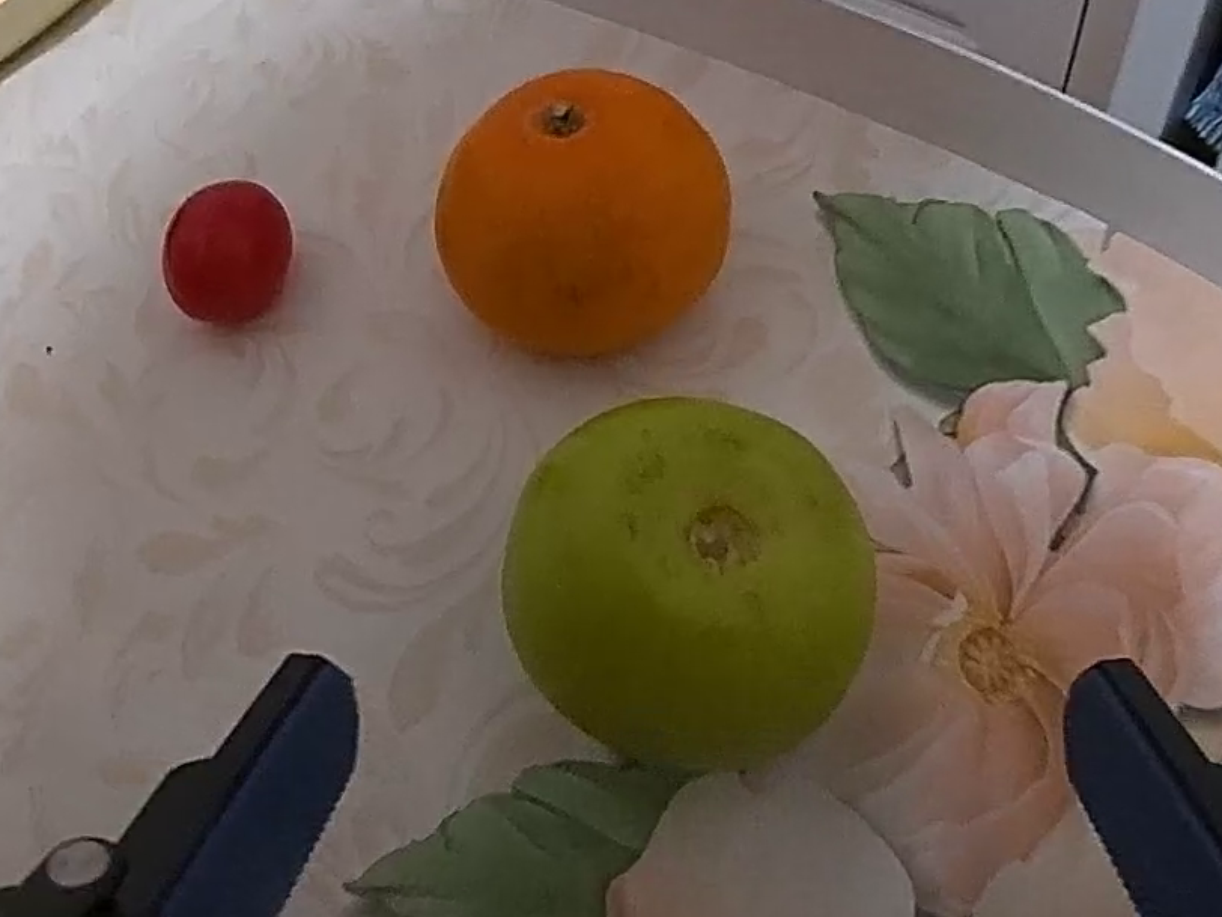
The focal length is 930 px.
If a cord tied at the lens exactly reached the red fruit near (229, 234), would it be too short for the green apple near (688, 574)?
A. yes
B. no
B
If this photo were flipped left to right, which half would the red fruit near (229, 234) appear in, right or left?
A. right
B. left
A
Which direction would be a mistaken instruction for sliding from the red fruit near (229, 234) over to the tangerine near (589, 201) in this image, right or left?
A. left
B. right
A
